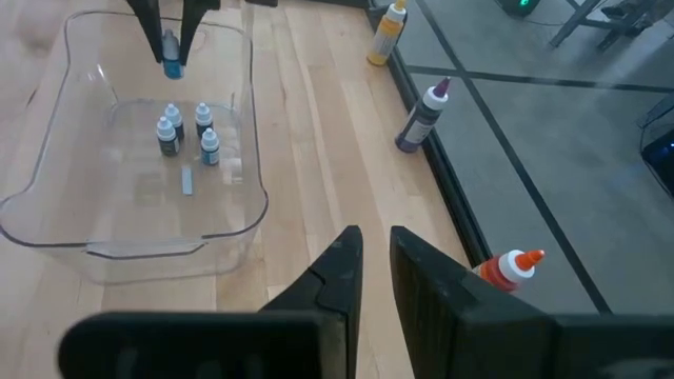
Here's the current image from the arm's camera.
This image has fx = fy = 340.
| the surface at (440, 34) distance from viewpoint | 2.43 m |
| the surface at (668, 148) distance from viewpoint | 2.12 m |
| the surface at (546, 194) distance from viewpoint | 1.80 m |
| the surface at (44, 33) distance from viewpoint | 0.43 m |
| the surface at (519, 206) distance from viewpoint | 1.69 m |
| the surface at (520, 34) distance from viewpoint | 2.77 m |
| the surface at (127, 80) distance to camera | 0.43 m |
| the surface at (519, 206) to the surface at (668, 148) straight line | 1.29 m |
